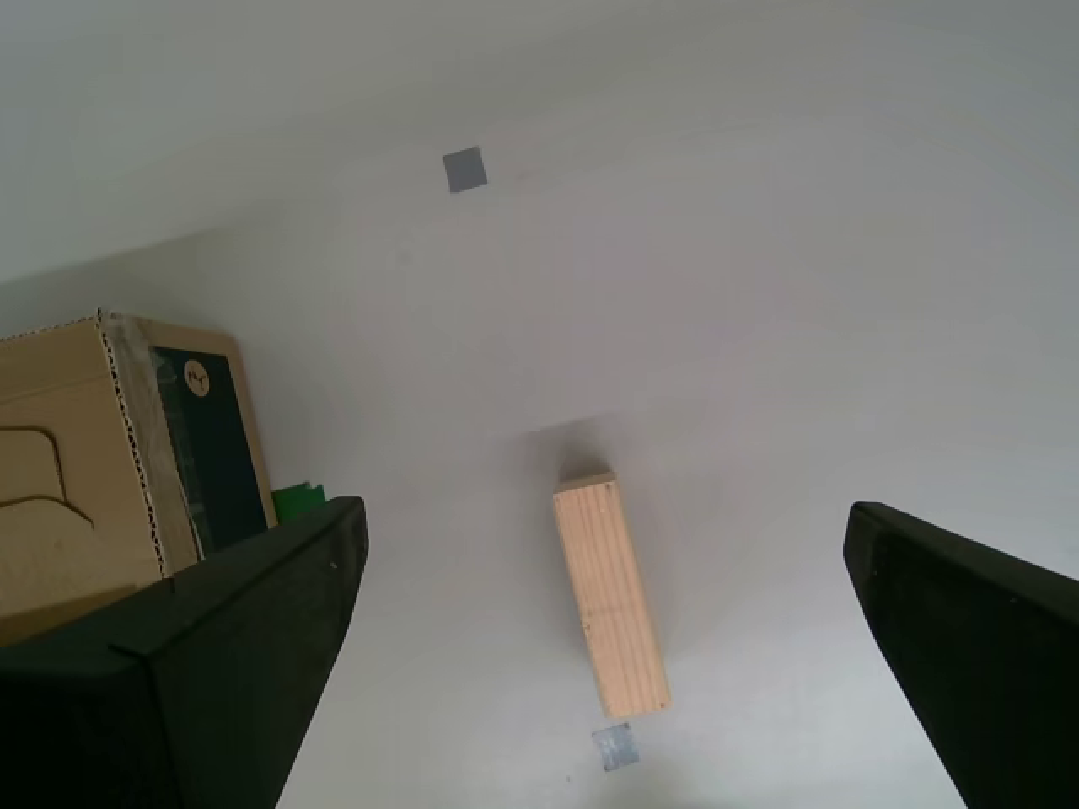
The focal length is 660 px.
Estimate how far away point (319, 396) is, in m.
0.425
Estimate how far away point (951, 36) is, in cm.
39.7
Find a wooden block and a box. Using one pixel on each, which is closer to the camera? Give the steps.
Wooden block: at (631, 678), depth ≈ 35.0 cm
Box: at (122, 408), depth ≈ 29.2 cm
Comparison: 29.2 < 35.0
Answer: box
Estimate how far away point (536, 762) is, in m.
0.420
